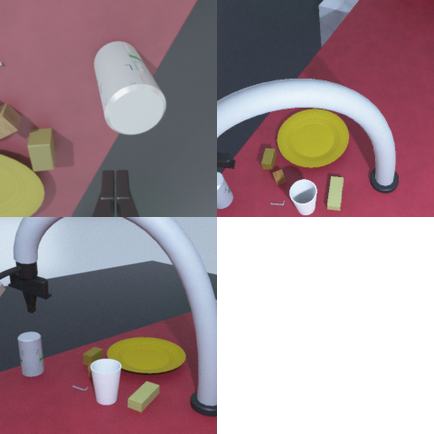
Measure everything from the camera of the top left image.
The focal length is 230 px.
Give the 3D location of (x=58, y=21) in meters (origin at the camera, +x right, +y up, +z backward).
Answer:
(-0.062, 0.108, -0.285)

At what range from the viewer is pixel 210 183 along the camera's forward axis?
2321mm

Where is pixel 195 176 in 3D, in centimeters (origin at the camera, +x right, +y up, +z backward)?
(86.7, -67.6, -219.5)

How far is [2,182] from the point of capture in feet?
1.450

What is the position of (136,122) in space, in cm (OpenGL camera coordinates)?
(3.0, -1.5, -24.0)

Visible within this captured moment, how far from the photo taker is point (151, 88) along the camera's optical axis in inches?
8.62

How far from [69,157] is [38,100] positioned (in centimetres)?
13.9

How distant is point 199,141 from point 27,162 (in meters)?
1.738

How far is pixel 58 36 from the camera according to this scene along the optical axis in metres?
0.296

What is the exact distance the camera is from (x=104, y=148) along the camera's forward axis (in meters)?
0.433

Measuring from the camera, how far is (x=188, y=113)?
1666 mm

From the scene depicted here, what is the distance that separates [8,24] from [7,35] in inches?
0.52

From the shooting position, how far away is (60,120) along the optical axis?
378 mm

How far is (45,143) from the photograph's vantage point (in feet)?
1.163

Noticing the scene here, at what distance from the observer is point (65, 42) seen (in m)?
0.302
